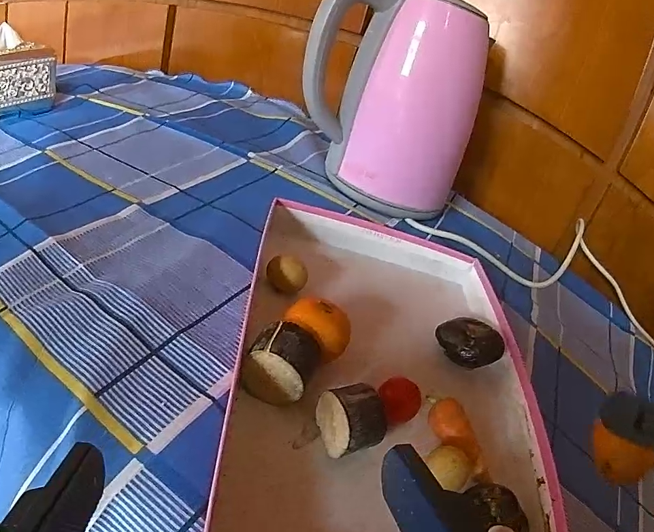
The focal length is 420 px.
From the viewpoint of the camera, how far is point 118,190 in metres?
0.342

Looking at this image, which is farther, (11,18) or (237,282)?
(11,18)

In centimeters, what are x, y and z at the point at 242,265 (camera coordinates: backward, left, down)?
(-29.9, 6.1, -0.1)

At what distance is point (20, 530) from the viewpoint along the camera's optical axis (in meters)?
0.051

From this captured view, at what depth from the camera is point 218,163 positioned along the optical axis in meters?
0.431

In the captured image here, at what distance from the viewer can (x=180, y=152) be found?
1.423 feet

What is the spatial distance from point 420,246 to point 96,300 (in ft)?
0.841

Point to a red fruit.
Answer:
(399, 398)

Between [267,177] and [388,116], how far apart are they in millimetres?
141

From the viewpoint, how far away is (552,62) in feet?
1.489

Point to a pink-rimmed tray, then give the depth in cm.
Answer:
[537,438], 22.0 cm

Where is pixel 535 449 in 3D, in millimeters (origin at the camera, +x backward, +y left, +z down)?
(-217, -134, 103)

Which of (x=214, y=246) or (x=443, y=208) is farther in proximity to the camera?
(x=443, y=208)

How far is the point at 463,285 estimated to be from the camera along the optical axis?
1.181ft

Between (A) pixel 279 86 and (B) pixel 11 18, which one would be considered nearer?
(A) pixel 279 86

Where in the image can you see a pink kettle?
(408,97)

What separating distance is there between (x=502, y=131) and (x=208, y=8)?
0.527m

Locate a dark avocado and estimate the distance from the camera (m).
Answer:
[471,342], 0.267 m

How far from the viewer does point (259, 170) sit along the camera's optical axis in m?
0.440

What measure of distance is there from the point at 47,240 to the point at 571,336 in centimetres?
49.6

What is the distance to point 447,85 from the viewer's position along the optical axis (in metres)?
0.371
